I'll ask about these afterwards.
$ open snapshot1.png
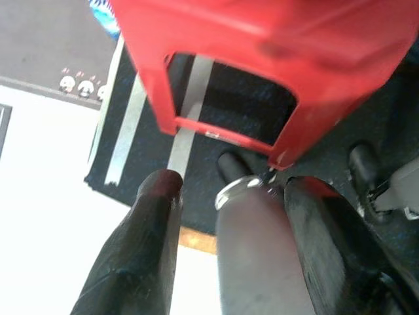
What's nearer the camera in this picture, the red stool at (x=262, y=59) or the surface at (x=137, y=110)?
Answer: the red stool at (x=262, y=59)
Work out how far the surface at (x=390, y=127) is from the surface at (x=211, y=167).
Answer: 0.433 meters
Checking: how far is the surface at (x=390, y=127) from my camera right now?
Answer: 0.623 meters
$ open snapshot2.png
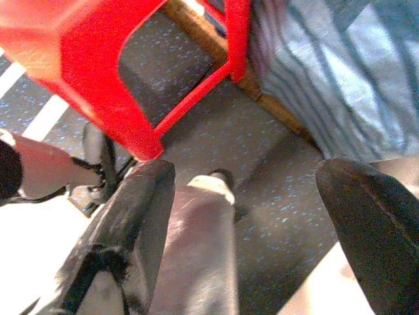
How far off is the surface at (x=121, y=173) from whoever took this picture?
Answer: 0.601 meters
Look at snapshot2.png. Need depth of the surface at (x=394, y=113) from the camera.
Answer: 0.328 meters
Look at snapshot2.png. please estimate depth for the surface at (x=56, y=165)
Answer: 0.391 meters
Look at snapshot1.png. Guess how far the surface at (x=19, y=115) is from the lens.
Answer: 0.718 meters
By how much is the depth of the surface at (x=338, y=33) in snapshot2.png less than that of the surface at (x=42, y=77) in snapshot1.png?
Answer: 0.422 meters
